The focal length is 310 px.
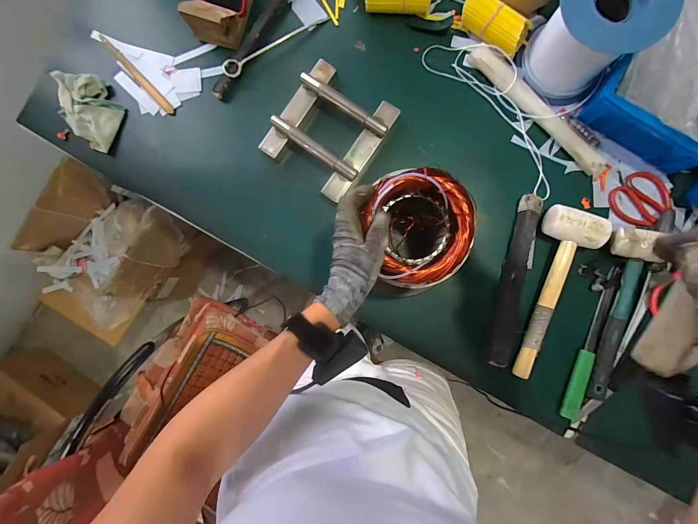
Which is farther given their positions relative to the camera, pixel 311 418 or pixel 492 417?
pixel 492 417

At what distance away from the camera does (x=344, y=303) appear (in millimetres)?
327

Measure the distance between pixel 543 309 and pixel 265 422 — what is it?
1.533 feet

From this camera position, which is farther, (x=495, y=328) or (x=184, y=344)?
(x=184, y=344)

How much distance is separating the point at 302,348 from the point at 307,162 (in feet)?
1.241

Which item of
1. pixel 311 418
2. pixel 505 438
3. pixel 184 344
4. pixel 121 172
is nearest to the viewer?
pixel 311 418

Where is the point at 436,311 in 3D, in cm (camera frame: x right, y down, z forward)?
(16.1, 9.1, 56.7)

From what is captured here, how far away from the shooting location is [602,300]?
1.703ft

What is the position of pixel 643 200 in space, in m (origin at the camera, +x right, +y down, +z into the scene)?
(0.498, -0.104, 0.518)

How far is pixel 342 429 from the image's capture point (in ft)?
1.064

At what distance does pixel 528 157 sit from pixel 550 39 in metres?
0.179

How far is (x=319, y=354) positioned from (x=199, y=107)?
532 mm

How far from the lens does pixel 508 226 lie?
0.543 metres

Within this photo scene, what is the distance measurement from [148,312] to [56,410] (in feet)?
1.497

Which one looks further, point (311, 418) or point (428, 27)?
point (428, 27)

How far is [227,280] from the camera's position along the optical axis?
1.285m

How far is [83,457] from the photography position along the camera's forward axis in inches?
24.65

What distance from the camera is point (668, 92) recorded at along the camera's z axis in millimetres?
438

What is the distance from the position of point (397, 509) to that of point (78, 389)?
1528 mm

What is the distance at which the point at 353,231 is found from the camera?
34.7cm

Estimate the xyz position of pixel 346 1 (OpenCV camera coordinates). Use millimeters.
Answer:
(-4, -480, 565)

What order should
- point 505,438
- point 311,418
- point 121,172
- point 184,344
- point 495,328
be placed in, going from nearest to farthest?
1. point 311,418
2. point 495,328
3. point 121,172
4. point 184,344
5. point 505,438

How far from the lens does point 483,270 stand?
543 millimetres
